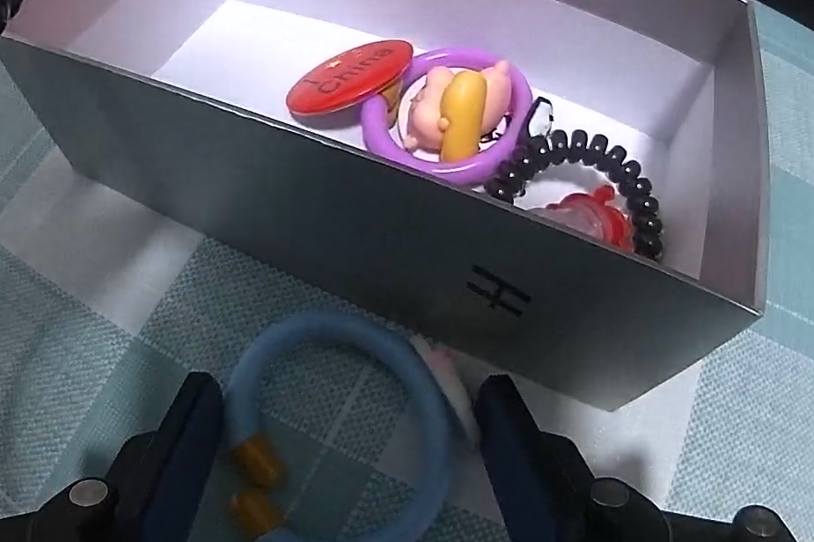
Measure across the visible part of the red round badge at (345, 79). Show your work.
True size: about 4.1 cm
Edges: (288, 107), (413, 48)
Size in the image = sqrt((413 - 288)^2 + (107 - 48)^2) = 138 px
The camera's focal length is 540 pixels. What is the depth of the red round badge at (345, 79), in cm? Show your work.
Depth = focal length * true size / size in the image = 540 * 4.1 / 138 = 16.0 cm
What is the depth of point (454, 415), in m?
0.117
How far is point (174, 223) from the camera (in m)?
0.151
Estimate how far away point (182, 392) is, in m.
0.106
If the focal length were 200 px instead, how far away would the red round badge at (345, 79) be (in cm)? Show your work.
Depth = focal length * true size / size in the image = 200 * 4.1 / 138 = 5.9 cm
